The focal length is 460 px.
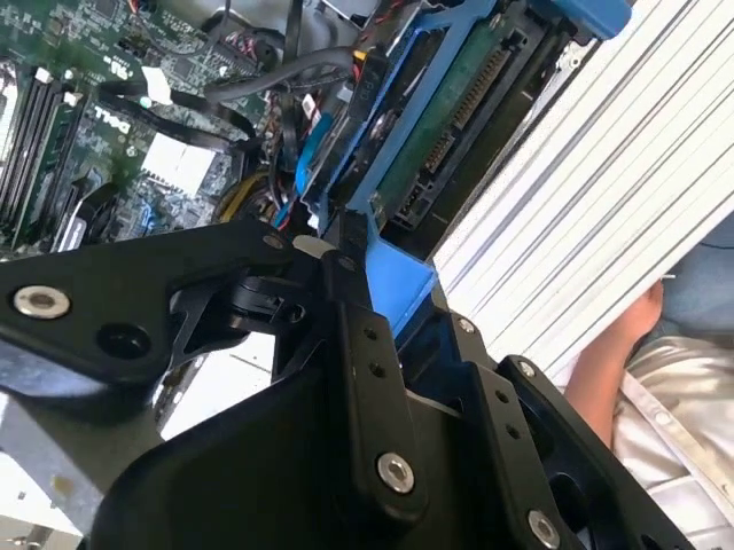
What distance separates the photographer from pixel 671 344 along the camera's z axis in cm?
70.6

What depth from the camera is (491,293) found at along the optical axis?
0.46m

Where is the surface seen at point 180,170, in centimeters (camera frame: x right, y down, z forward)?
(-14.6, -8.2, 35.4)

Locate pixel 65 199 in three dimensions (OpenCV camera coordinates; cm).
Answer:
(-24.3, -6.0, 36.3)

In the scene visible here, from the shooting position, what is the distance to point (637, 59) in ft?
1.20

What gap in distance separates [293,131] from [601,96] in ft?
0.91

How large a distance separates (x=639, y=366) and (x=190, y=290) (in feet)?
2.55

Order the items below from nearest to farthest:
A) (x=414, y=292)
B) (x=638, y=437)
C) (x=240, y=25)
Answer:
(x=414, y=292) → (x=240, y=25) → (x=638, y=437)

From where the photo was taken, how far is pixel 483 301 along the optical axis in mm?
468

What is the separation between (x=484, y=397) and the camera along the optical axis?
9.0 cm

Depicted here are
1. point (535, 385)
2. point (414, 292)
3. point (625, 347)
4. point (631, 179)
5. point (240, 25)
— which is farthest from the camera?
point (625, 347)

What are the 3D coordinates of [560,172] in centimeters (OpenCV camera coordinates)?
(17.4, -9.2, 40.6)

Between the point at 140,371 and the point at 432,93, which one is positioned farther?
the point at 432,93

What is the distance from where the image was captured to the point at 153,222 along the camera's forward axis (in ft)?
1.25

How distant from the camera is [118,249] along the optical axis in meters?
0.08

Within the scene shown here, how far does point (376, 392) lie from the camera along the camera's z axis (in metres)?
0.08

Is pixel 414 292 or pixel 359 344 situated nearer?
pixel 359 344

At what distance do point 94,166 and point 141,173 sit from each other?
36mm

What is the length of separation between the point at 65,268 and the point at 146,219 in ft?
1.12

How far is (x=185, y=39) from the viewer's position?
320mm

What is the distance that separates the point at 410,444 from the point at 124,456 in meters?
0.04

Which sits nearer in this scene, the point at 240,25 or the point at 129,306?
the point at 129,306

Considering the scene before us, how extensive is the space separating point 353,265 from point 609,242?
40.8 cm
